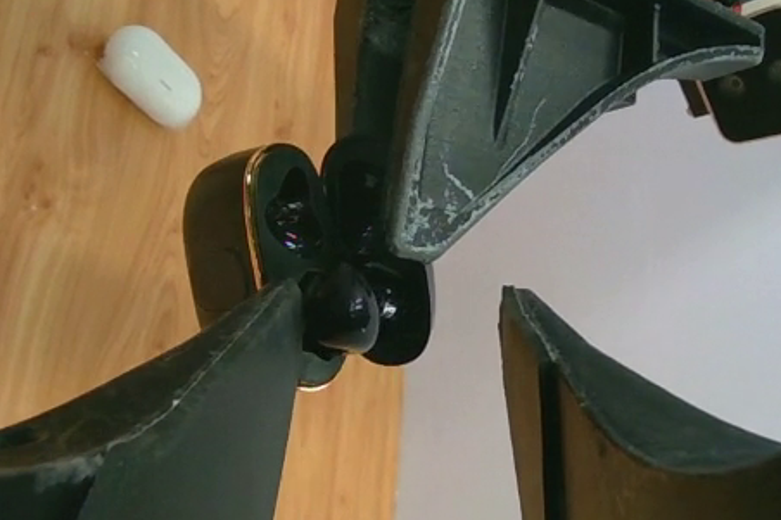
Distance the end effector must still advance to come level with the open case at [223, 230]? around 1.5 cm
how much left or right till im lined up with the open case at [223, 230] left: 3.8 cm
